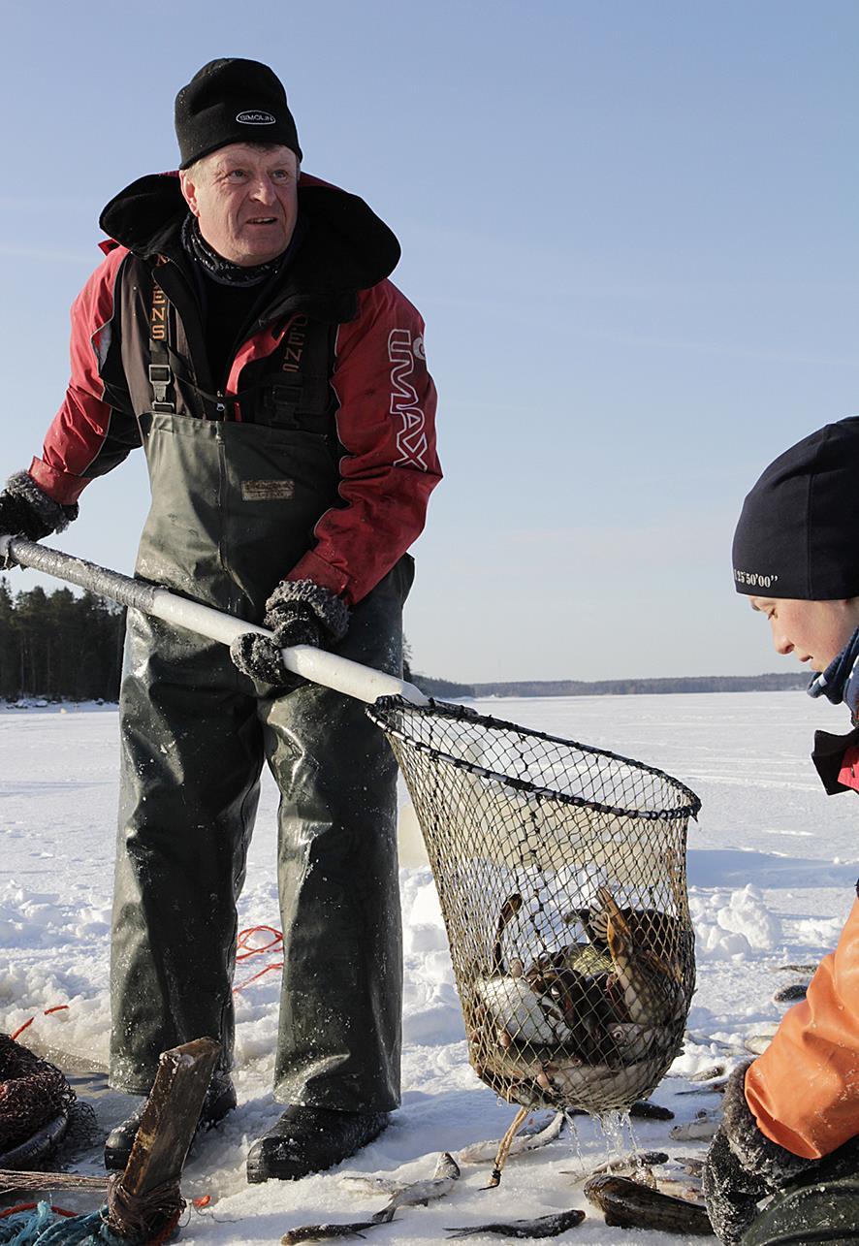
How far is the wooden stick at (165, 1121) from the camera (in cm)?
210.5
